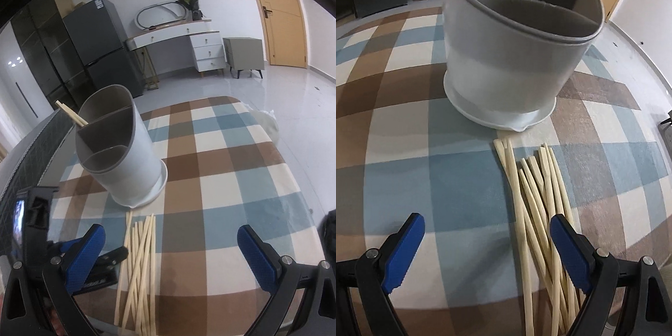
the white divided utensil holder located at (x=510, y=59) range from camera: 8.7 cm
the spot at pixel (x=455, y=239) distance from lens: 12.5 cm
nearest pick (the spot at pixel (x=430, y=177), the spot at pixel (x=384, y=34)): The spot at pixel (x=430, y=177)
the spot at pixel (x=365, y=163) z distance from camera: 12.6 cm
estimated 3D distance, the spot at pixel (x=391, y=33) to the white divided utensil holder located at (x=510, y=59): 28.6 cm
